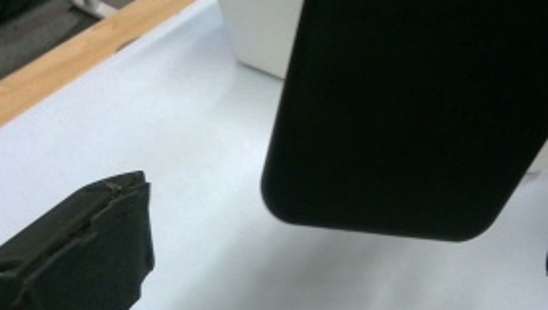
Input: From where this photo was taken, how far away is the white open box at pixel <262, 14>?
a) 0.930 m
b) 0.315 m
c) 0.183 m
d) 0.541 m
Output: b
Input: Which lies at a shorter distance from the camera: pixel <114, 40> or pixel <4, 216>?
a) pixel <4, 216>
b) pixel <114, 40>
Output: a
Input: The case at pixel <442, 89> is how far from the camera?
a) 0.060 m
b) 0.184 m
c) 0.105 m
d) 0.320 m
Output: c
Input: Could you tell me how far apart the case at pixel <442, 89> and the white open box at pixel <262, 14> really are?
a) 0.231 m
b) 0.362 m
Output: a
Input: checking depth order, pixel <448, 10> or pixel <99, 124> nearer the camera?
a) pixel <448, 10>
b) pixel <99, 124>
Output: a
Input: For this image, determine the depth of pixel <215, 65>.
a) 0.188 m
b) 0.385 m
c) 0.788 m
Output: b
